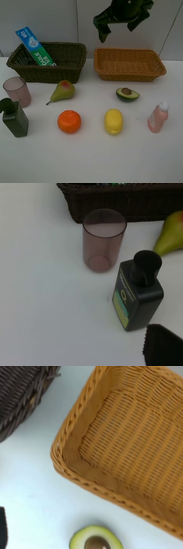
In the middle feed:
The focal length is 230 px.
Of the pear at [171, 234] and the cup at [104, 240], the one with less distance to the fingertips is the cup.
